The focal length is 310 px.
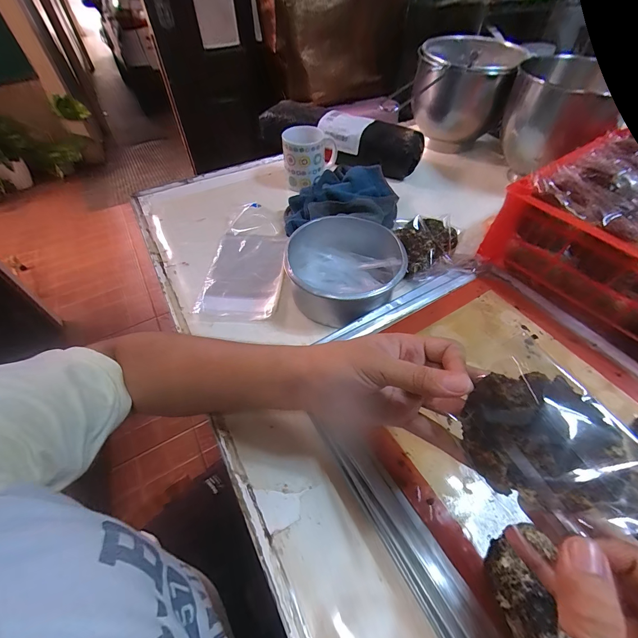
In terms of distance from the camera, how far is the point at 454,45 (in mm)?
752

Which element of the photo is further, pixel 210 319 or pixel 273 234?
pixel 273 234

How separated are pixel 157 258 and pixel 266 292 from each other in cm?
20.8

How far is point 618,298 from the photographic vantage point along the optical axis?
37.2 cm

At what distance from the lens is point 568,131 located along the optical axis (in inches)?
22.59

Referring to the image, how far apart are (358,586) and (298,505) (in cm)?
8.0

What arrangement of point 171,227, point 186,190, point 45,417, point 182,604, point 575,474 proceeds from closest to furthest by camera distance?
point 575,474 → point 45,417 → point 182,604 → point 171,227 → point 186,190

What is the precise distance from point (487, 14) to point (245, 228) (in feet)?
4.333

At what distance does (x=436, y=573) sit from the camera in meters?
0.242

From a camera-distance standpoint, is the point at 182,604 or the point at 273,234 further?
the point at 273,234

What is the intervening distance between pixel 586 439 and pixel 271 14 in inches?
68.33

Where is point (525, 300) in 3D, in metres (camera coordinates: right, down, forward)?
(0.279, -0.025, 0.424)

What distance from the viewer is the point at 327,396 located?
0.253 m

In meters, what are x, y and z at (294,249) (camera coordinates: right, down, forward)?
(-0.037, -0.105, 0.476)

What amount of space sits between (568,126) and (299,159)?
49.4 centimetres

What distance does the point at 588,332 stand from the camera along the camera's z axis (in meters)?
0.387

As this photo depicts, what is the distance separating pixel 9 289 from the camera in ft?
3.975

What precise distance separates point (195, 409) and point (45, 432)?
121mm

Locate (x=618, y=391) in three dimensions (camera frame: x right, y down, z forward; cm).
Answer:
(32.7, 7.9, 34.3)

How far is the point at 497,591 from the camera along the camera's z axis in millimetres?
231

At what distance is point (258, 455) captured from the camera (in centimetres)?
33.3

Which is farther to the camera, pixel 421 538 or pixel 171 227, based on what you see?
pixel 171 227

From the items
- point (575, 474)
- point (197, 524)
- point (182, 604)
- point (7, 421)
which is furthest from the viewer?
point (197, 524)
